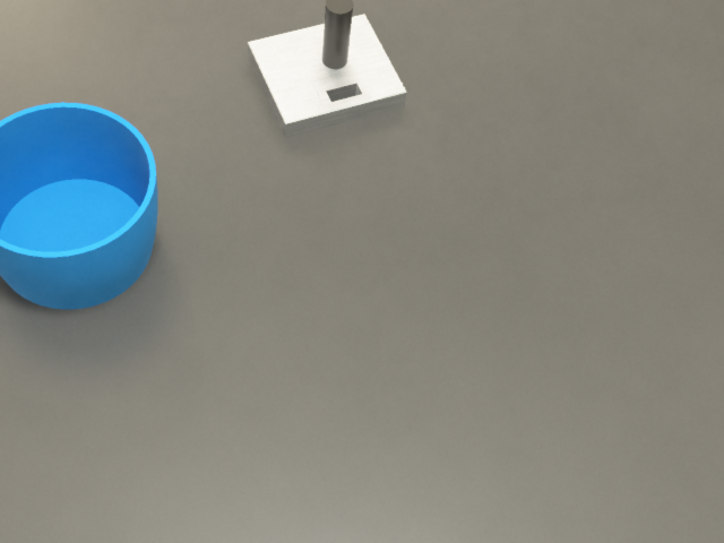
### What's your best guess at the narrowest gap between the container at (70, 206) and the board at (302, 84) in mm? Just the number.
75

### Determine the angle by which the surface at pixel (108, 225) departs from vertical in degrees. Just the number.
90

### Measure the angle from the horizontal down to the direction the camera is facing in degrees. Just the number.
58

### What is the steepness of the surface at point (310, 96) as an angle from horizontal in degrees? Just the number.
0

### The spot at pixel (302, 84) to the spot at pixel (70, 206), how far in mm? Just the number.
126

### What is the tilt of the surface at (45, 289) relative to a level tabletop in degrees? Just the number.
84

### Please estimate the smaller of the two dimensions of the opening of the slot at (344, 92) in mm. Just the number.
7

